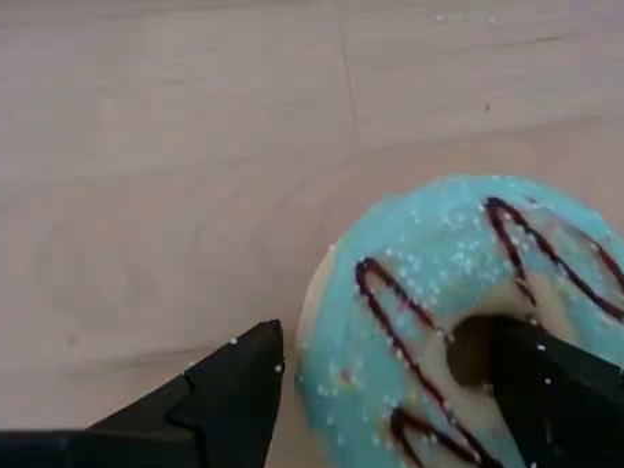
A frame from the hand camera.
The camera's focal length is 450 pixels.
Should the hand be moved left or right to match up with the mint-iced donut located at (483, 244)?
right
